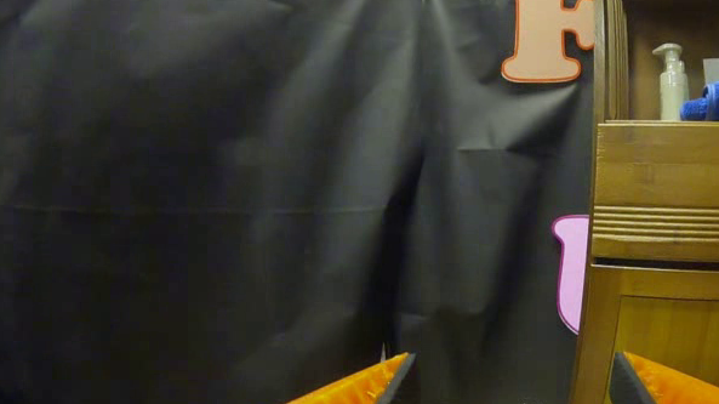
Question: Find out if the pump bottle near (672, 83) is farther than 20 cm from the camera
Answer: Yes.

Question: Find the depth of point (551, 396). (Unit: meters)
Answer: ~0.704 m.

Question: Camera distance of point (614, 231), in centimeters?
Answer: ~29.5 cm.

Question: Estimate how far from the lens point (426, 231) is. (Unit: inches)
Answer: ~29.8 in.

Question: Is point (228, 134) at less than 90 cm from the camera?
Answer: Yes.

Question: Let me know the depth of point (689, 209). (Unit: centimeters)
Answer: ~24.5 cm.

